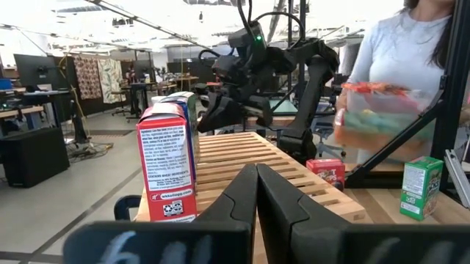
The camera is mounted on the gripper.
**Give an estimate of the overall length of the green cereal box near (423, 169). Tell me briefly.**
I'd guess 13.3 cm.

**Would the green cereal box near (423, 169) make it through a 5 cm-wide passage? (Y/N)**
N.

